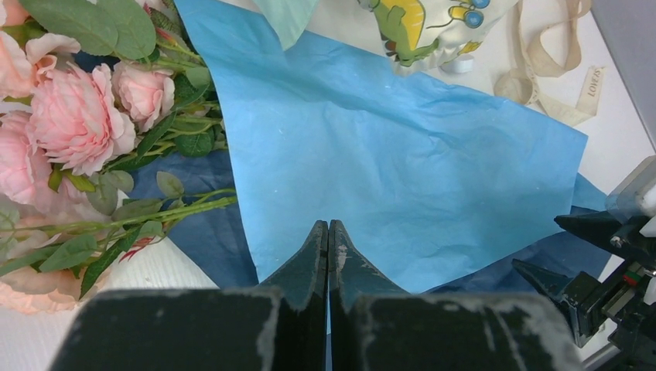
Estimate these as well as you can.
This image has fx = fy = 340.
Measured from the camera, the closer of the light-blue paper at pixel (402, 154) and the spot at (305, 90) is the spot at (305, 90).
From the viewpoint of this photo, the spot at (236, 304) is three centimetres away.
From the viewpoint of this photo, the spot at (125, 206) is twenty-nine centimetres away.
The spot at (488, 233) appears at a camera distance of thirty-four centimetres.
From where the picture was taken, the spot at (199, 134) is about twenty-eight centimetres away.
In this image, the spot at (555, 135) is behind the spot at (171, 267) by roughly nine centimetres.
